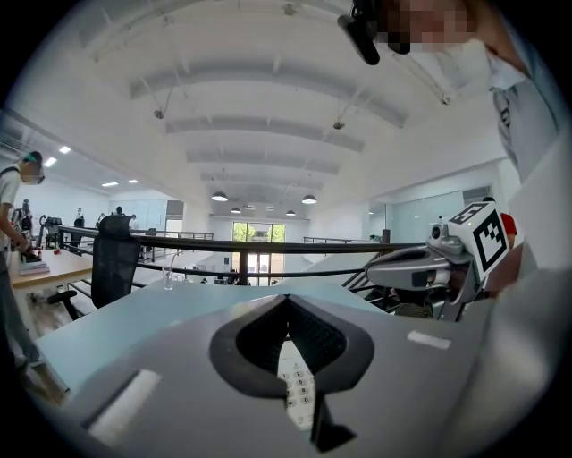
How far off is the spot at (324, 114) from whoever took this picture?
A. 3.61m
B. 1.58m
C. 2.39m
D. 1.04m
C. 2.39m
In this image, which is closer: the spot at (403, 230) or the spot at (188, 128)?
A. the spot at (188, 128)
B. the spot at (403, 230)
A. the spot at (188, 128)
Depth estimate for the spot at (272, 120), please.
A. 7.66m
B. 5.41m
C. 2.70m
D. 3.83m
C. 2.70m
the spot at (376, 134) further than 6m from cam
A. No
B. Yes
A. No
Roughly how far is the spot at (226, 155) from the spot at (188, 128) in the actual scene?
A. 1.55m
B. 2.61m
A. 1.55m
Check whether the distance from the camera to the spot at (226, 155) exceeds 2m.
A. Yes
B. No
A. Yes
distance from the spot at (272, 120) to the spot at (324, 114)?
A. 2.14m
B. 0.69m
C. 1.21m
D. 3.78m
C. 1.21m
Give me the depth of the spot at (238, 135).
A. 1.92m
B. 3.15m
B. 3.15m
